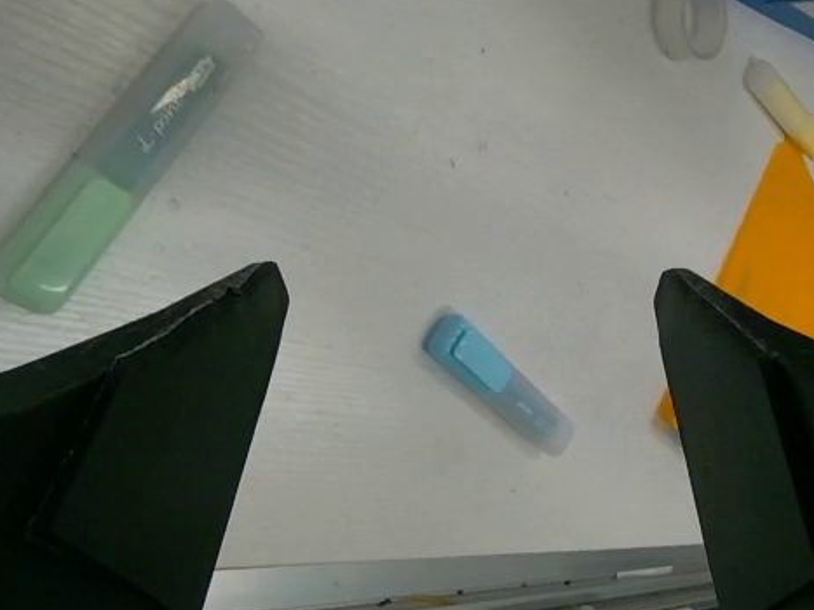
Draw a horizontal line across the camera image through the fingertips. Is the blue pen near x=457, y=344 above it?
No.
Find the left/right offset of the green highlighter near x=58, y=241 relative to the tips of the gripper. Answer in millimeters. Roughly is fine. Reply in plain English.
129 mm left to line up with the green highlighter near x=58, y=241.
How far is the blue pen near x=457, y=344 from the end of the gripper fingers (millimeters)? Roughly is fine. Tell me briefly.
176 mm, roughly.
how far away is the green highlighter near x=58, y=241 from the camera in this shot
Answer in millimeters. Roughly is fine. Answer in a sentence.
I'd estimate 209 mm.
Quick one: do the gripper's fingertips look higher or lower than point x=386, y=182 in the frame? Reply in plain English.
The gripper's fingertips are lower in the frame.
